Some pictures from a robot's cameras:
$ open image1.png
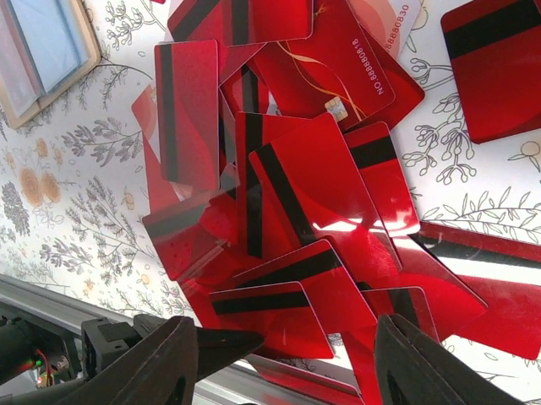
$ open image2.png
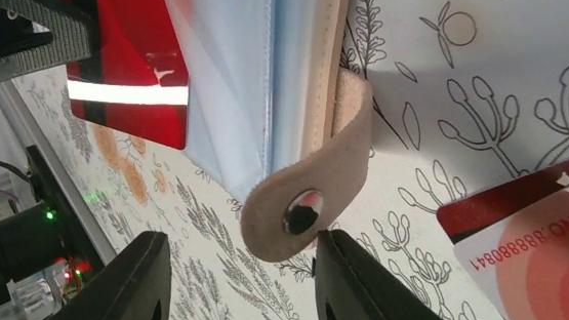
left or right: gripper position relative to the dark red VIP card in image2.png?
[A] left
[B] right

B

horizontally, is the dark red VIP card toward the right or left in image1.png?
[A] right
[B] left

A

